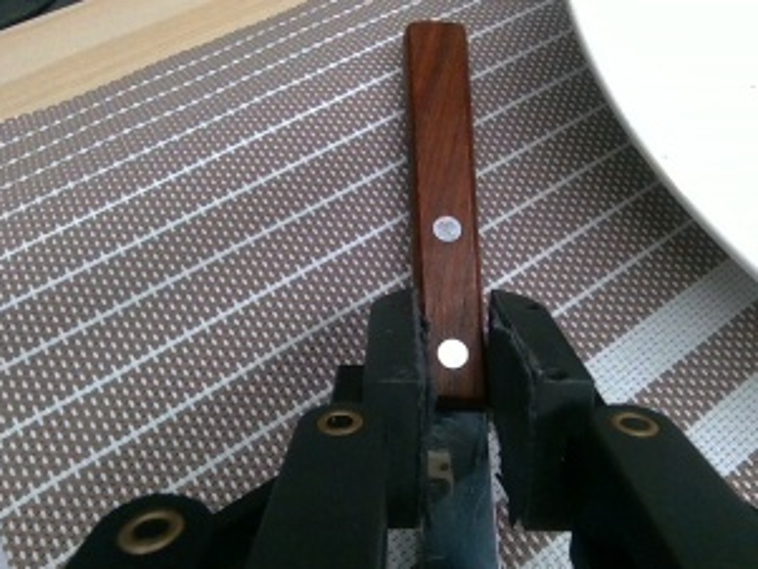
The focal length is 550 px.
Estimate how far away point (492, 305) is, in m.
0.095
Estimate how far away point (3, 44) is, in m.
0.166
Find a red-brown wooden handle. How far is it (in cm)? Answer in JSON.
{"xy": [436, 44], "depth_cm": 12.4}
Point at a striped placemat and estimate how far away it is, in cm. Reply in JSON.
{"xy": [159, 240], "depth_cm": 12.0}
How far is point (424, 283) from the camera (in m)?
0.099
